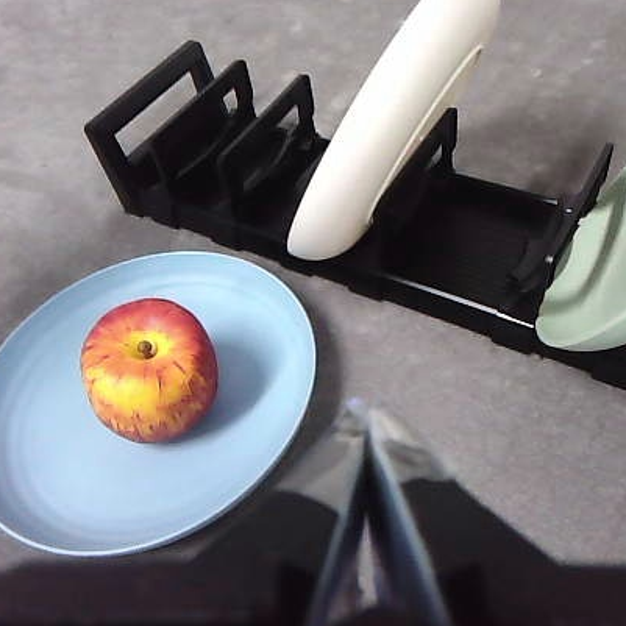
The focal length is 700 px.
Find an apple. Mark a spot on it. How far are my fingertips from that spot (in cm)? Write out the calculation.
Where the fingertips would meet: at (367, 425), depth ≈ 13.4 cm
Apple: at (149, 361), depth ≈ 35.8 cm
Ahead = object depth − fingertip depth = 35.8 − 13.4 = 22.4 cm
Right of the fingertips ≈ -11.1 cm
Down from the fingertips ≈ 1.0 cm
Straight-line distance = √(ahead² + right² + down²) = √(22.4² + (-11.1)² + 1.0²) = 25.0 cm
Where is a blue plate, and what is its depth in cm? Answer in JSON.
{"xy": [63, 483], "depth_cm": 38.1}
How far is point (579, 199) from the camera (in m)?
0.389
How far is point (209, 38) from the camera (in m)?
0.686
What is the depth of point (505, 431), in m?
0.381
